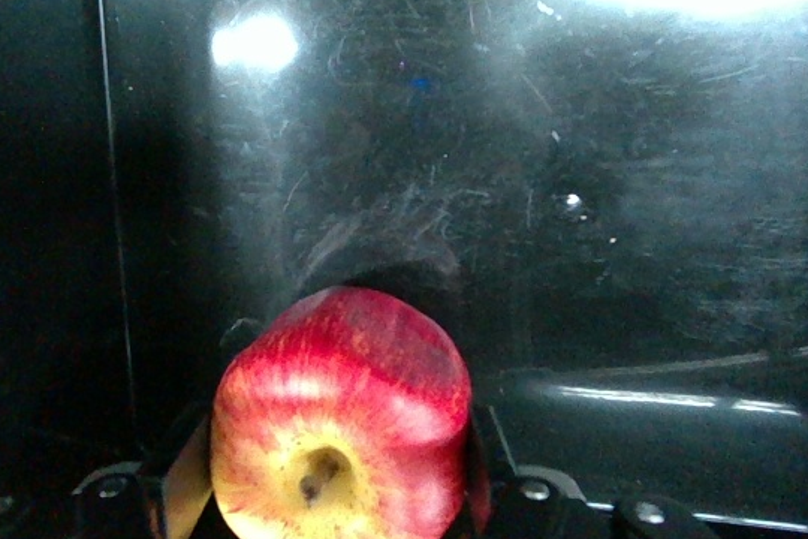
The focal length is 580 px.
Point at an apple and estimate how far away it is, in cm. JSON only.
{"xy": [343, 433], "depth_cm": 13.4}
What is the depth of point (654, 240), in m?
0.18
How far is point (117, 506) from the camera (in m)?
0.11
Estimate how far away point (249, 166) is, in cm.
18.9
